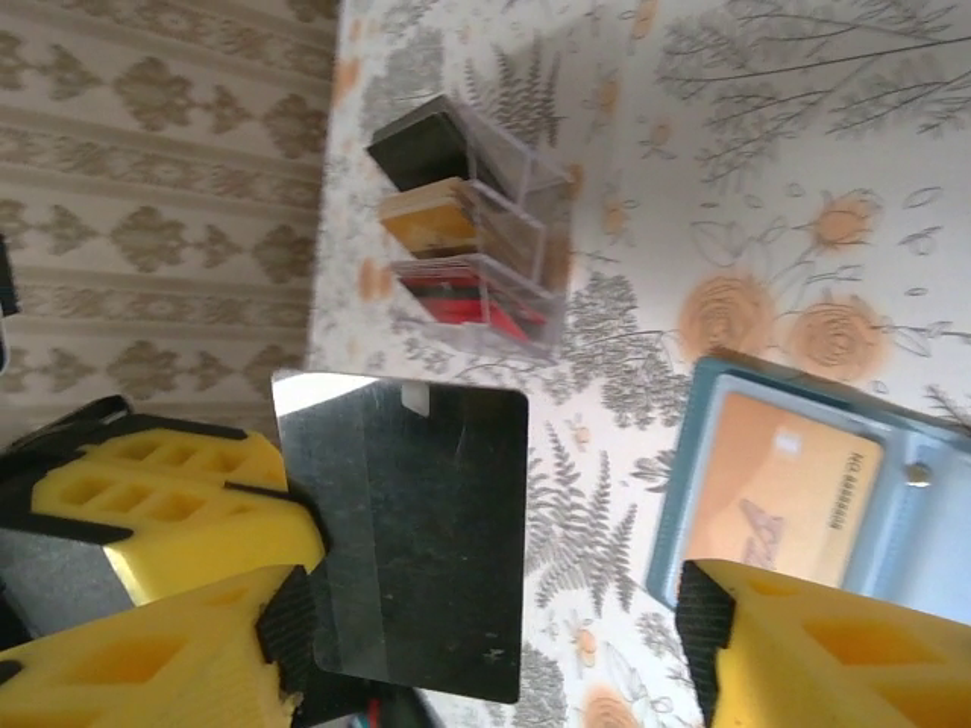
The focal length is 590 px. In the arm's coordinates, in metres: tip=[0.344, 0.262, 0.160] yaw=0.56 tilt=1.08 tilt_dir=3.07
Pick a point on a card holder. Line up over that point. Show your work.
Card holder: at (912, 539)
Spot straight below the gripper: (895, 510)
Offset right in the picture ≈ 0.004 m
Offset up in the picture ≈ -0.008 m
Picture right, in the arm's axes = (cos(yaw), sin(yaw)) = (cos(0.56), sin(0.56)) = (0.847, 0.531)
Picture up, in the arm's axes = (-sin(yaw), cos(yaw)) = (-0.531, 0.847)
Move = offset right · picture right + offset up · picture up = 0.004 · (0.847, 0.531) + (-0.008) · (-0.531, 0.847) = (0.008, -0.005) m
New position = tip + move = (0.344, 0.262) + (0.008, -0.005) = (0.352, 0.257) m
Length of the move = √(0.008² + (-0.005)²) = 0.009 m
Already lined up (within 0.02 m)? 0.009 < 0.02, so yes
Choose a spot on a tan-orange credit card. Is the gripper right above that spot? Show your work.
Tan-orange credit card: at (786, 481)
Spot straight below the gripper: (895, 510)
Offset right in the picture ≈ -0.030 m
Offset up in the picture ≈ 0.006 m
Picture right, in the arm's axes = (cos(yaw), sin(yaw)) = (cos(0.56), sin(0.56)) = (0.847, 0.531)
Picture up, in the arm's axes = (-sin(yaw), cos(yaw)) = (-0.531, 0.847)
Move = offset right · picture right + offset up · picture up = -0.030 · (0.847, 0.531) + 0.006 · (-0.531, 0.847) = (-0.029, -0.011) m
New position = tip + move = (0.344, 0.262) + (-0.029, -0.011) = (0.315, 0.251) m
Length of the move = √((-0.029)² + (-0.011)²) = 0.031 m
Lined up (within 0.02 m)? 0.031 ≥ 0.02, so no
